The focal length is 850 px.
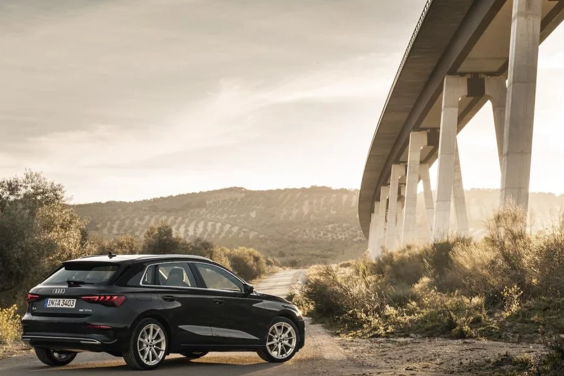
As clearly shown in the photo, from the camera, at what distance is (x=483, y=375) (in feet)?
37.1

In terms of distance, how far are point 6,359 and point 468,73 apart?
28909mm

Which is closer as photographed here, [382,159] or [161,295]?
[161,295]

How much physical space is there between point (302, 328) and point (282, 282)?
1627 inches

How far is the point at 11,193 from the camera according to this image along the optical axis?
39.5 m

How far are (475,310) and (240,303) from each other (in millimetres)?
7013

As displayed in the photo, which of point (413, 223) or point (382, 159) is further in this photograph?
point (382, 159)

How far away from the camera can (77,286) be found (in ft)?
39.5

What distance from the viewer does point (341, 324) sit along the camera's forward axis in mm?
21944

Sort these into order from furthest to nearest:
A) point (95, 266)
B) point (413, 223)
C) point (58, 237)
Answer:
point (413, 223), point (58, 237), point (95, 266)

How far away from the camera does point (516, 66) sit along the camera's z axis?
2602 centimetres

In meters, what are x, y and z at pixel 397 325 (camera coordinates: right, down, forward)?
(2.58, 3.08, 19.09)

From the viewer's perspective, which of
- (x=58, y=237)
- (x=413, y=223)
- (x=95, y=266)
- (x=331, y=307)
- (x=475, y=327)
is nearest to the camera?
(x=95, y=266)

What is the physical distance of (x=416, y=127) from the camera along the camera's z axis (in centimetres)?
5216

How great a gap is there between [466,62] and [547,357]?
27837mm

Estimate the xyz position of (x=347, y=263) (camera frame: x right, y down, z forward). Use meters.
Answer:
(6.14, 7.15, 80.18)

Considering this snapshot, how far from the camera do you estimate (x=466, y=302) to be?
19180 millimetres

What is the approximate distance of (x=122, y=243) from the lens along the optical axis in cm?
6045

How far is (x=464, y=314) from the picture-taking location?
18028 mm

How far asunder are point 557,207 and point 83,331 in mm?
12776

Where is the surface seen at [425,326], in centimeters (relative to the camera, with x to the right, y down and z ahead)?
(305, 296, 1811)

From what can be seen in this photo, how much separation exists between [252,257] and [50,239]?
158ft

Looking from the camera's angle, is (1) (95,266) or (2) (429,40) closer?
(1) (95,266)
